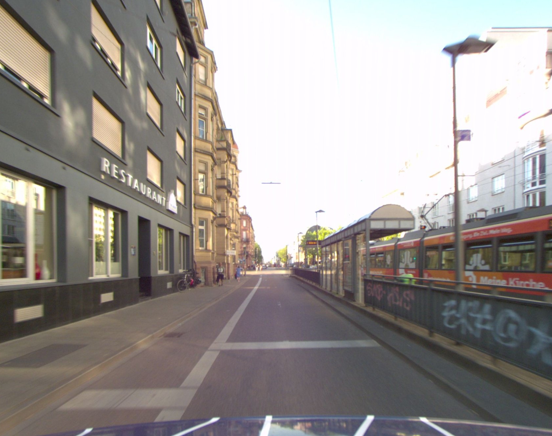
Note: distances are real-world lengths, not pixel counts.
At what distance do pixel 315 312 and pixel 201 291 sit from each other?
9.44 meters

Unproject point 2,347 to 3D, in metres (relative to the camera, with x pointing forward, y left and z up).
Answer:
(5.02, 4.99, -2.33)

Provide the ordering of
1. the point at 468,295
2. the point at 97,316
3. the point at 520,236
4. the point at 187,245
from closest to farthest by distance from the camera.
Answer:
the point at 97,316 → the point at 520,236 → the point at 468,295 → the point at 187,245

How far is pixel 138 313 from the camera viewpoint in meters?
9.36

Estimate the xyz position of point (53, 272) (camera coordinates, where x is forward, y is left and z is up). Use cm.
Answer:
(696, 536, -131)

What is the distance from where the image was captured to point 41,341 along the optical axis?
5809 mm

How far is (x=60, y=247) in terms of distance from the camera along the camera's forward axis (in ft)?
23.2

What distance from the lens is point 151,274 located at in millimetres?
12338

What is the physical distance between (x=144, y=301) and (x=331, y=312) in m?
7.34

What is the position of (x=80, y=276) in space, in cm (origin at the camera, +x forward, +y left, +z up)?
(764, 516, -153)

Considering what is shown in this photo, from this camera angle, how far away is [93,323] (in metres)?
7.75

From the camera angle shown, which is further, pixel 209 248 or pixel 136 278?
pixel 209 248

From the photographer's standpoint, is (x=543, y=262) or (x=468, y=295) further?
(x=468, y=295)

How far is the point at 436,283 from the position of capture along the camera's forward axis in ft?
47.5

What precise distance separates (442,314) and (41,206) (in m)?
8.90

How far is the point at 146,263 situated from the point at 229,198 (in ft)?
72.9

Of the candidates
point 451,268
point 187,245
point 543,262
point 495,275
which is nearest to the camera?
point 451,268

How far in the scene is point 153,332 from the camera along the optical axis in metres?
6.89

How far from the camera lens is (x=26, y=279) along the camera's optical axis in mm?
6181

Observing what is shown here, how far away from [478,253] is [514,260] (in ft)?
9.09

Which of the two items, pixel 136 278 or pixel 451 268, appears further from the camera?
pixel 136 278

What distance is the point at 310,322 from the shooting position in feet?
27.8

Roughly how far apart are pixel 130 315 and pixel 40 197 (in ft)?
13.5
